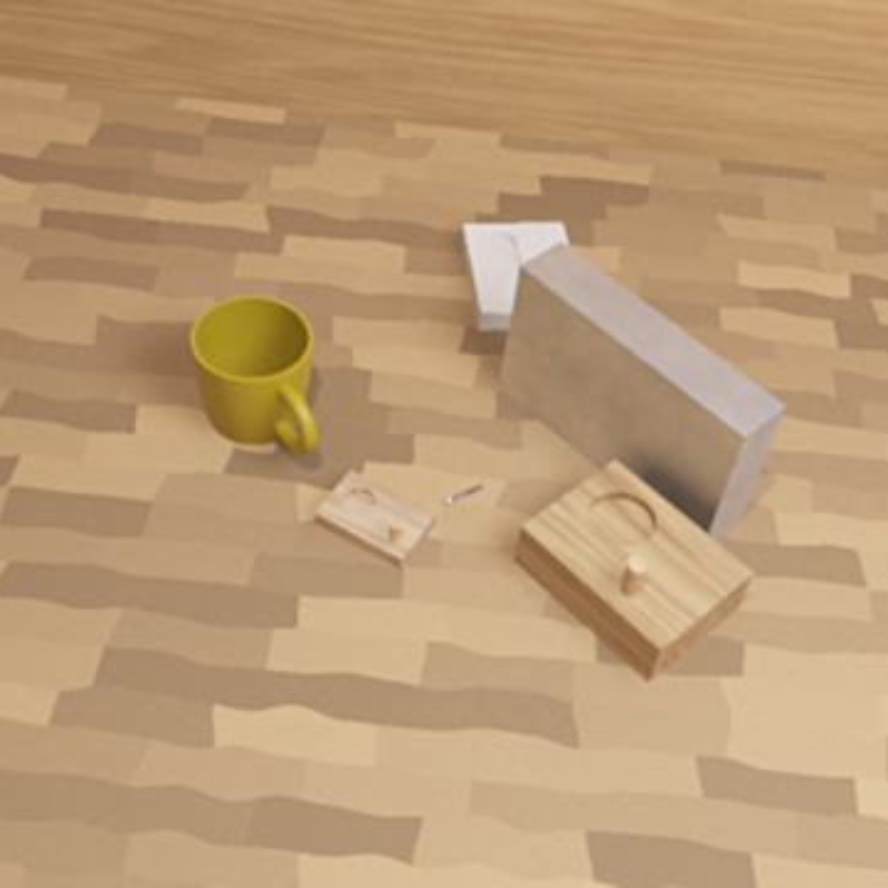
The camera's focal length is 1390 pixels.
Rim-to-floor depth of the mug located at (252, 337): 64 mm
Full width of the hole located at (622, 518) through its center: 41 mm
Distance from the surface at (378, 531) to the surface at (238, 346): 162 mm
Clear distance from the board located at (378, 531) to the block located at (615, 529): 53 mm
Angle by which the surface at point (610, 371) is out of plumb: 0 degrees
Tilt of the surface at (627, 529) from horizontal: 1 degree
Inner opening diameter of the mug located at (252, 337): 69 mm
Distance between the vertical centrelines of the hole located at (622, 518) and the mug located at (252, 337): 247 mm
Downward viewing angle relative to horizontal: 49 degrees
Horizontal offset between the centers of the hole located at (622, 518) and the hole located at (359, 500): 156 mm
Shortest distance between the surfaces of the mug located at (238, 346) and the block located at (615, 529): 134 mm
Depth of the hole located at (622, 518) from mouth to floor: 7 mm
